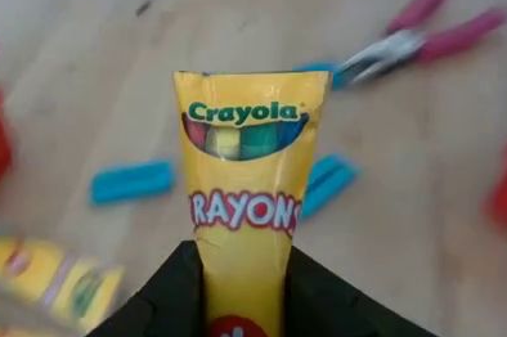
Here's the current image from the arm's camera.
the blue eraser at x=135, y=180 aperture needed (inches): 0.9
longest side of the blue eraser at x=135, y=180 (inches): 2.1
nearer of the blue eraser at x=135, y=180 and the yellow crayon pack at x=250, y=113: yellow crayon pack
